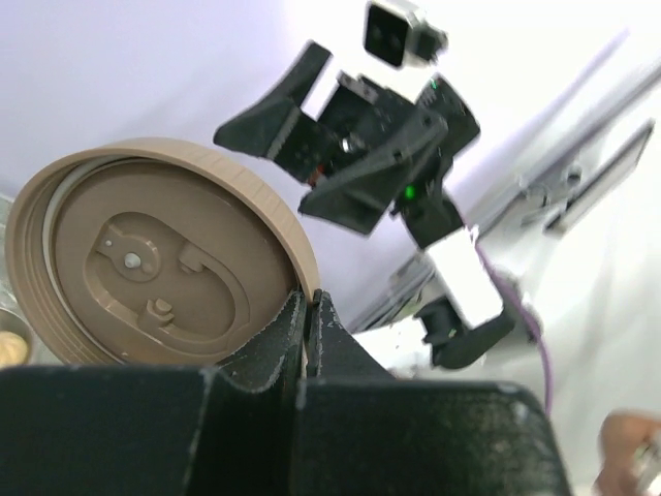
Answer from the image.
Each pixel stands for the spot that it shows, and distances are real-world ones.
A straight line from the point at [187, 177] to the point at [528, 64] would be 74.1 cm long.
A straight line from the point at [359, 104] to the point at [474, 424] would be 33.0 cm long.
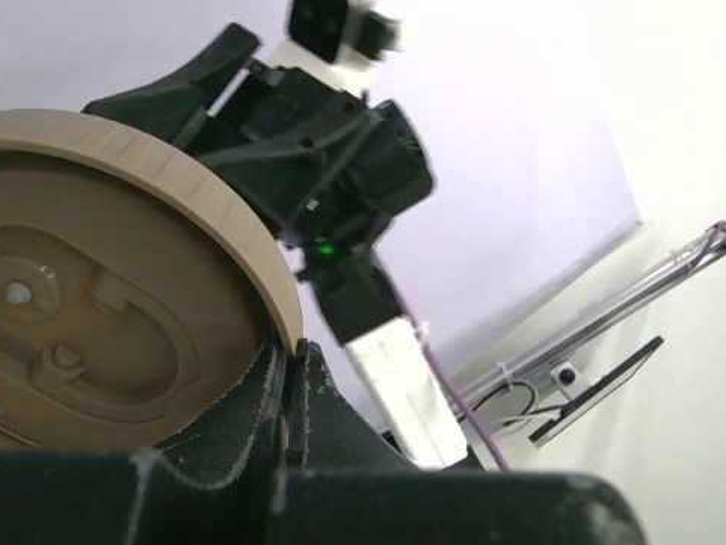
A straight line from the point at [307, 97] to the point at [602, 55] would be 61.5 cm long.
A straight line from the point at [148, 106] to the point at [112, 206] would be 16.5 cm long.
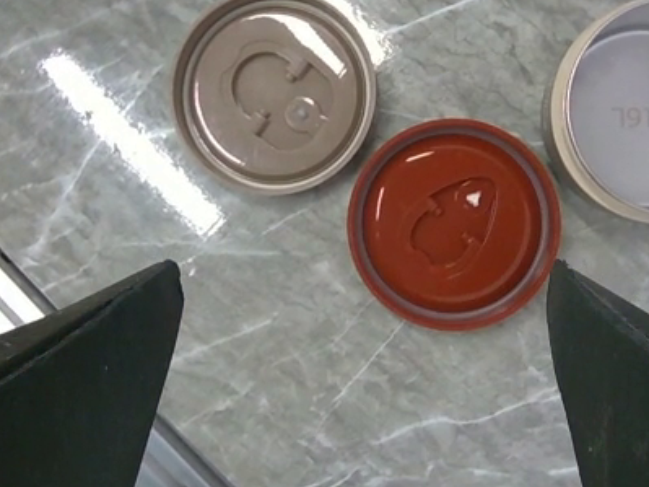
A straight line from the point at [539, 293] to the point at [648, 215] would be 8.0 cm long.
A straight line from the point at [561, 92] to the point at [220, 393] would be 25.7 cm long.
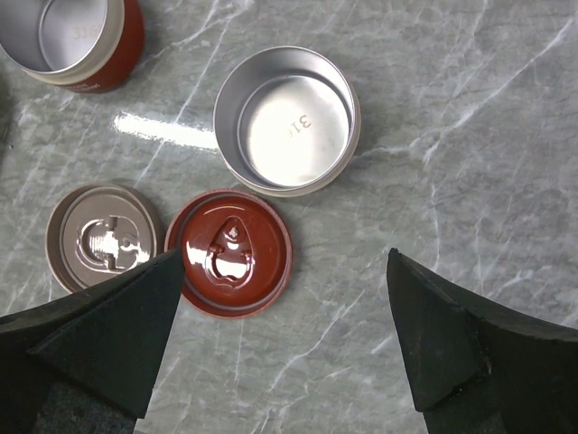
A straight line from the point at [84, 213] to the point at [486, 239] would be 37.4 cm long.
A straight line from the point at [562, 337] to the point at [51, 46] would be 45.1 cm long.
